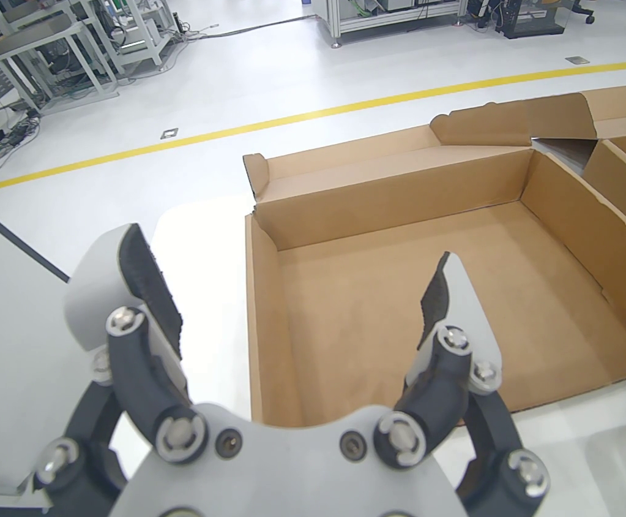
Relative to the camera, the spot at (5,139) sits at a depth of eight feet.
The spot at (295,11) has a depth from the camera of eleven feet.
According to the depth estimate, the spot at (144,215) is five feet from the camera.
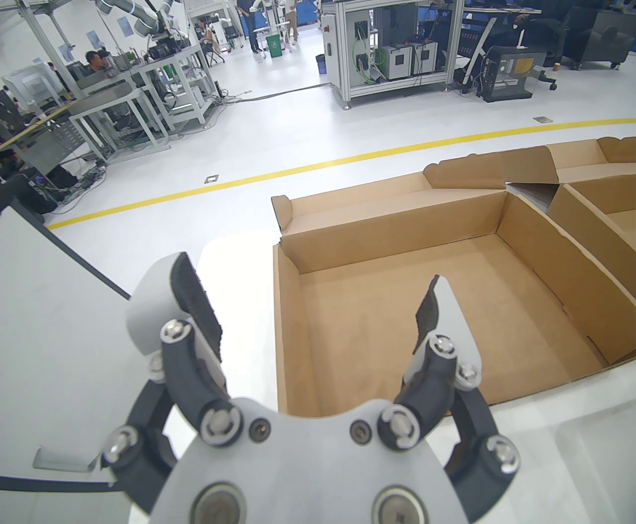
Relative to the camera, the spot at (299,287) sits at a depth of one foot.
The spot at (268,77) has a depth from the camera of fourteen feet.
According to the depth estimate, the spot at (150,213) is seven feet from the camera.
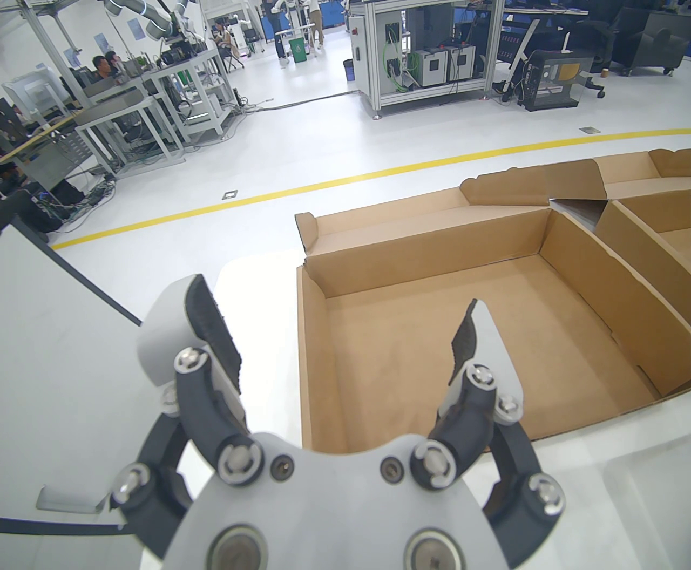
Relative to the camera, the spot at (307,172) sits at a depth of seven feet.
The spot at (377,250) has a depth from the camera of one foot.
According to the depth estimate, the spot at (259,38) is seventeen feet from the camera.
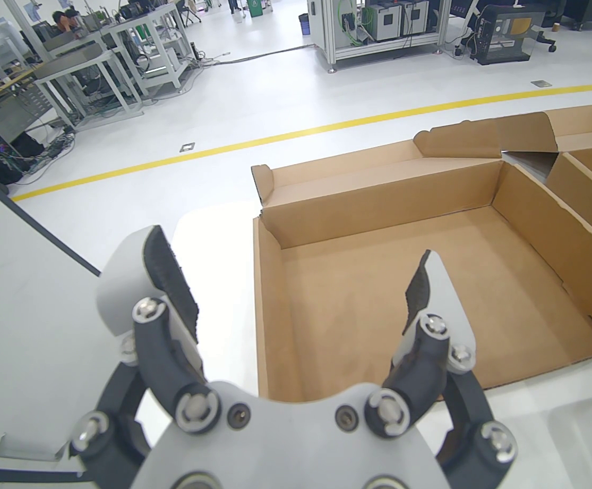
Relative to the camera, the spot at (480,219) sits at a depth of one foot.
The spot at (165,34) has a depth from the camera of ten feet.
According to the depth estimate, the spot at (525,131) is one foot from the camera.
